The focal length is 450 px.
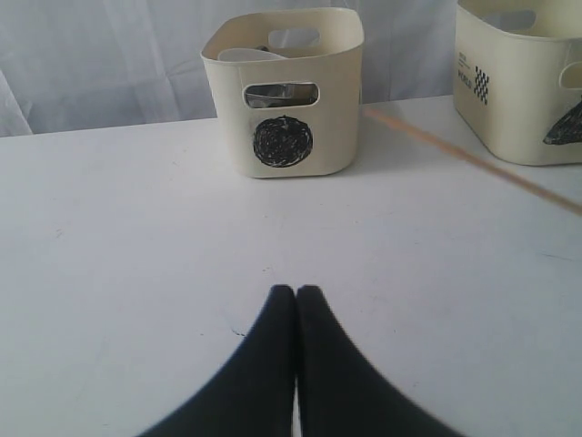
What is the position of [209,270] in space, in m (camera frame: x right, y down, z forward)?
(-0.071, 0.065, 0.400)

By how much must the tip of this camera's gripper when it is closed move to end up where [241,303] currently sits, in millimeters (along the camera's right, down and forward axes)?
(-40, 53, 242)

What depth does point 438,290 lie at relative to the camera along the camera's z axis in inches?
13.94

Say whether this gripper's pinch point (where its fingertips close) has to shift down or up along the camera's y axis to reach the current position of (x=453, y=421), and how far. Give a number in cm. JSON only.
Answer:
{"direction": "down", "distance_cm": 9.8}

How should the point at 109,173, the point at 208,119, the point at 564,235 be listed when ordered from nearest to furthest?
1. the point at 564,235
2. the point at 109,173
3. the point at 208,119

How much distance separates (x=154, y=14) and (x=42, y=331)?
1.713 ft

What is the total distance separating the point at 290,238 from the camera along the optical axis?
0.431 metres

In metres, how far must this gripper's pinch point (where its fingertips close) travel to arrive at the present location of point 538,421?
0.220

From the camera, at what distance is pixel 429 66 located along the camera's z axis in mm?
747

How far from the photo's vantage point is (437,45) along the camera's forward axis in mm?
731

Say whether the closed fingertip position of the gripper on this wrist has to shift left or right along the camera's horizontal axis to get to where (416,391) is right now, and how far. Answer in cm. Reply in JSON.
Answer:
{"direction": "right", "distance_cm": 7.8}

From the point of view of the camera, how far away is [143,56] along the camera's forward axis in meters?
0.735

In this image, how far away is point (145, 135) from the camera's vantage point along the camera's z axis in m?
0.683

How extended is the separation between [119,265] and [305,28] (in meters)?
0.434

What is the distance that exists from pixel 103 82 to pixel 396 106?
48.5 cm

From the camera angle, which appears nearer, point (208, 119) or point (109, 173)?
point (109, 173)

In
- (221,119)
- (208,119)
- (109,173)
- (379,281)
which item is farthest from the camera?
(208,119)

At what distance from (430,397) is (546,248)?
0.627 ft

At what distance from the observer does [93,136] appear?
700 millimetres

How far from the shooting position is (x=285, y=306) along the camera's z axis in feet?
0.334

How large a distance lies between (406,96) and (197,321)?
0.573 metres

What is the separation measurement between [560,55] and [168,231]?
41.1 centimetres

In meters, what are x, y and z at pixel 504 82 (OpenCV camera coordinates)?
(0.224, -0.121, 0.471)

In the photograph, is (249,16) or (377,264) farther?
(249,16)

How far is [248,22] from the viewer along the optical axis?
2.080 ft

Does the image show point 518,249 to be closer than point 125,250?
Yes

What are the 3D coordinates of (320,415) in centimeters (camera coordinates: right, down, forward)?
(0.4, 3.1, 6.4)
